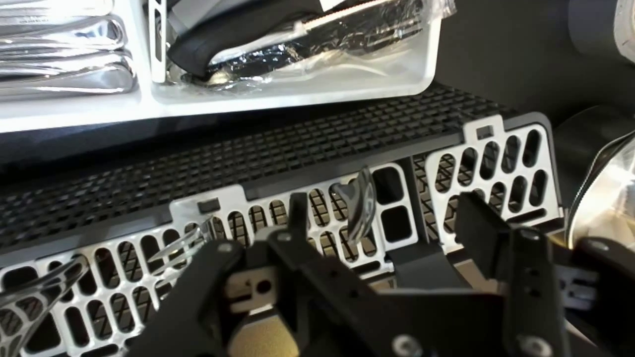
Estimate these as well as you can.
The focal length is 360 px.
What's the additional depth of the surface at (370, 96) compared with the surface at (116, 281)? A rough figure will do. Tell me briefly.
Around 9 centimetres, I think.

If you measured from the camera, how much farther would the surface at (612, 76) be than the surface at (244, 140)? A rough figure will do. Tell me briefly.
About 10 centimetres.

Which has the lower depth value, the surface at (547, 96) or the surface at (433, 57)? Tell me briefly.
the surface at (433, 57)

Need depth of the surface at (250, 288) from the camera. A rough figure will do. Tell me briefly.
Roughly 11 centimetres from the viewpoint.

